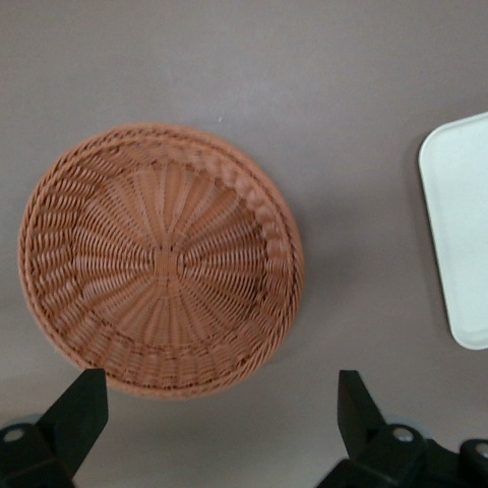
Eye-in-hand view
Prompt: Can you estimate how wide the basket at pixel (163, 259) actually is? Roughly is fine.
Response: 0.29 meters.

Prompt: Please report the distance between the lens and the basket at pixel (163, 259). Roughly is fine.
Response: 0.44 meters.

